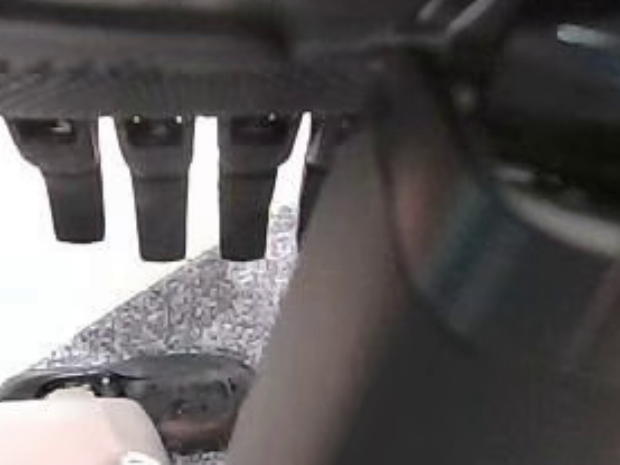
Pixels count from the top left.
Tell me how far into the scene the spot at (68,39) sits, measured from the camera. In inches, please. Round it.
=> 2
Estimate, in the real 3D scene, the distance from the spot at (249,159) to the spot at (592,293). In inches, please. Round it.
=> 4
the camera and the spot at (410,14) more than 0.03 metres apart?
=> Yep
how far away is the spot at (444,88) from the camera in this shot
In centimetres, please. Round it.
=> 6
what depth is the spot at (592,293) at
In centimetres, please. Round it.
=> 5
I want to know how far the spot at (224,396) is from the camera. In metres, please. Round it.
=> 0.43
